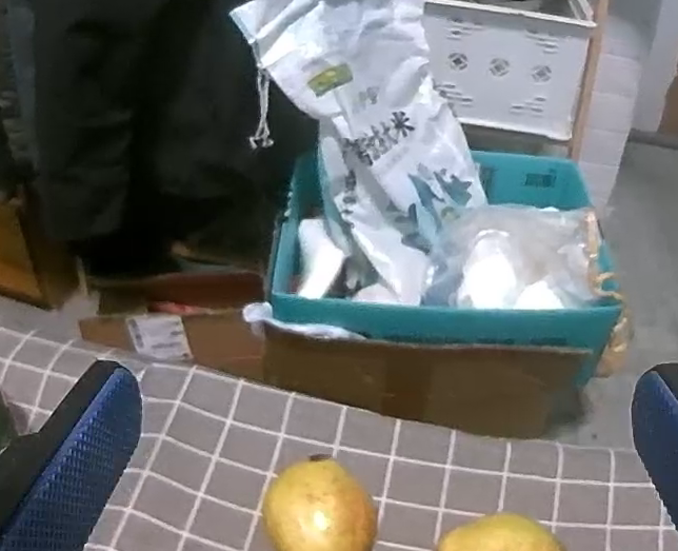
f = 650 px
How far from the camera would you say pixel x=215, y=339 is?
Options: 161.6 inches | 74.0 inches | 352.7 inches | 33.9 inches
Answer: 33.9 inches
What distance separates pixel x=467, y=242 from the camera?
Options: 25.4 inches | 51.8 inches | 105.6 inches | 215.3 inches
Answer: 25.4 inches
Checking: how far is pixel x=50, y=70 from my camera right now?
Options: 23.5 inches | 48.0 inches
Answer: 23.5 inches
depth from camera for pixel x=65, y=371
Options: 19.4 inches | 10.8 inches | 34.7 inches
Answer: 19.4 inches
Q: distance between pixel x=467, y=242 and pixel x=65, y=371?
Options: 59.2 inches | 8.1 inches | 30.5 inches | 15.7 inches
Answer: 15.7 inches
